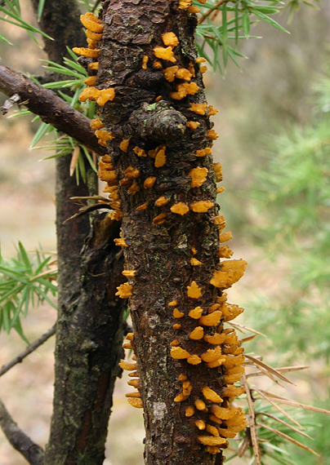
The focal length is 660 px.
| camera-to-point <172, 89> distance (millimetres) | 163 |
| lens-to-knot on bark at <158, 121> distance (millimetres) | 152 |
| point <137, 249> range from camera (millimetres) | 167 |
| point <146, 299> z-depth (millimetres) | 167 |
| distance from camera to point <101, 33> (millimetres) | 165 |
